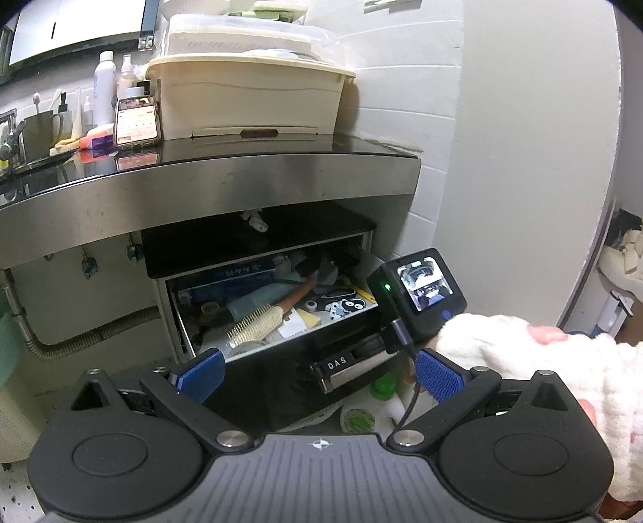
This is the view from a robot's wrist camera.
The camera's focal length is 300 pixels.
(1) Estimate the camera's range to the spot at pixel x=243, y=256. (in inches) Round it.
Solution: 19 in
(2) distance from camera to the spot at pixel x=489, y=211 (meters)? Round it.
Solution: 0.42 m
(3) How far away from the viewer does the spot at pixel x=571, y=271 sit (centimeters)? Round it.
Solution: 32 cm
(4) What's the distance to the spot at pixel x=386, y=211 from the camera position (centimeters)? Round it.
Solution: 62 cm
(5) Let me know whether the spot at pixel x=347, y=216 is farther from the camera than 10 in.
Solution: yes
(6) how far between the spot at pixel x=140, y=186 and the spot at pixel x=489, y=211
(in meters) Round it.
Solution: 0.49 m
